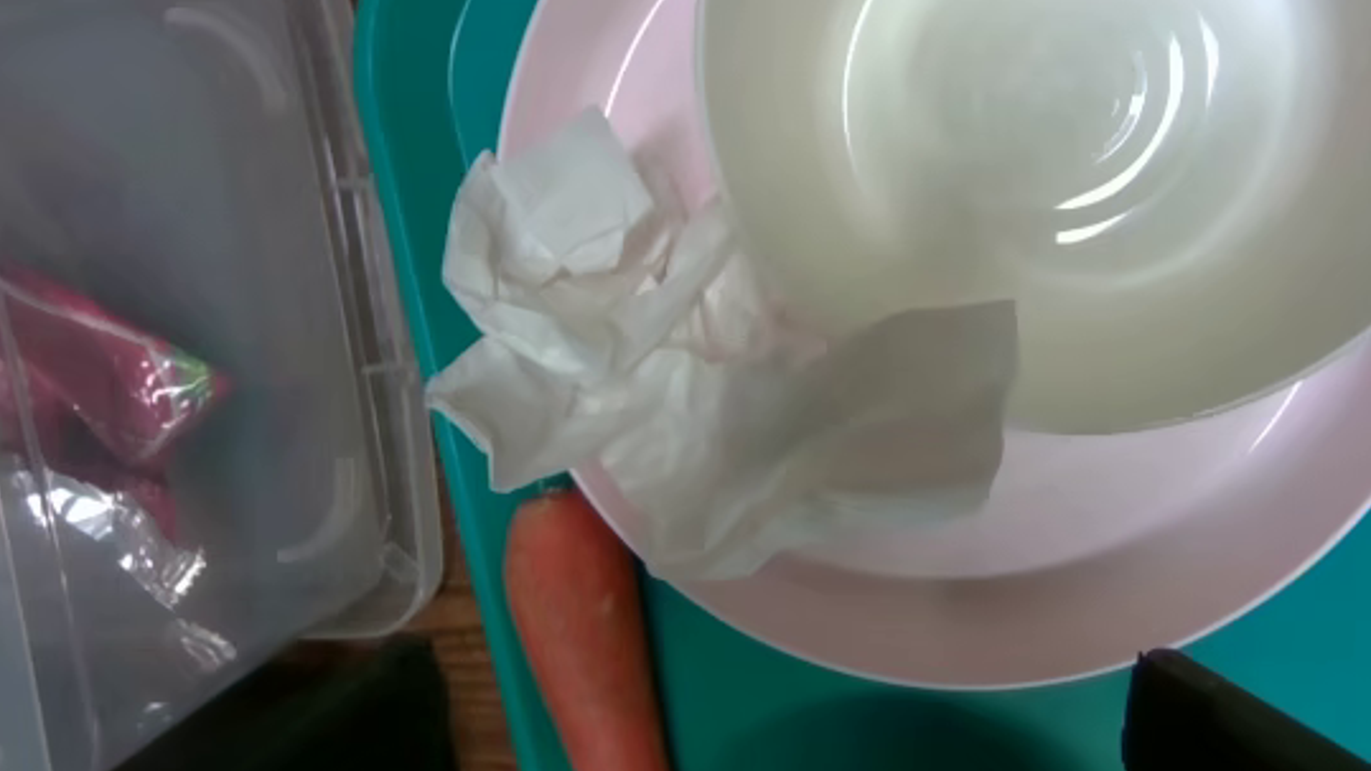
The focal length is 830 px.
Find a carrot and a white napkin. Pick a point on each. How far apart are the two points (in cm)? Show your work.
Carrot: at (568, 566), depth ≈ 18.7 cm
White napkin: at (782, 441), depth ≈ 13.1 cm
Difference in the image plane ≈ 5.8 cm
Depth difference = 18.7 - 13.1 = 5.6 cm
Distance = √(difference in the image plane² + depth difference²) = √(5.8² + 5.6²) = 8.1 cm
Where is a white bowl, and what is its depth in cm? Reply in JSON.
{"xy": [1173, 133], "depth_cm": 15.9}
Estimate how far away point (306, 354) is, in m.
0.219
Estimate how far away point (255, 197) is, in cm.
21.4
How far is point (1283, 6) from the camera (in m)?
0.148
